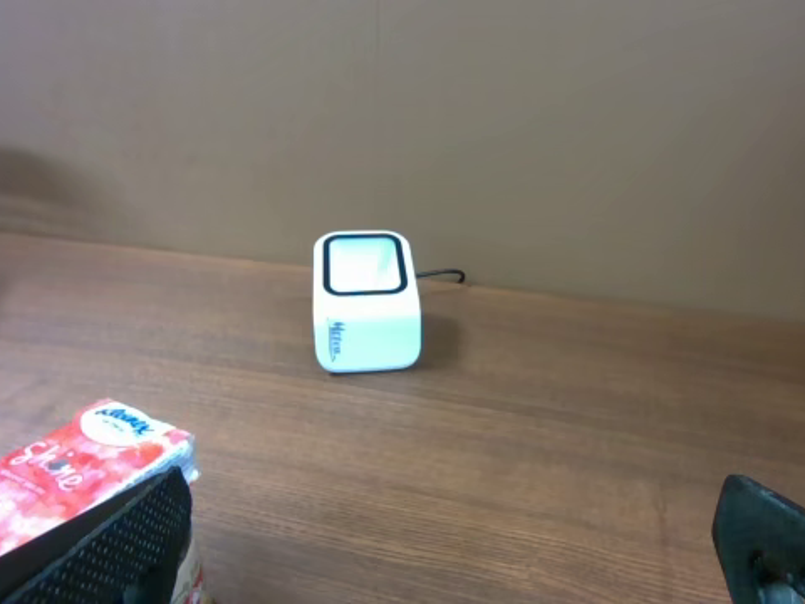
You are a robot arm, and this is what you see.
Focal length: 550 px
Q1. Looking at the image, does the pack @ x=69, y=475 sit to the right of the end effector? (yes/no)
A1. No.

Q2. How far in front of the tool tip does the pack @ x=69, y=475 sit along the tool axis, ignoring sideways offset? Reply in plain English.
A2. Around 7.9cm to go.

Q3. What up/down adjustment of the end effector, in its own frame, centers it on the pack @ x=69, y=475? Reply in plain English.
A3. You'd move 6.9cm down.

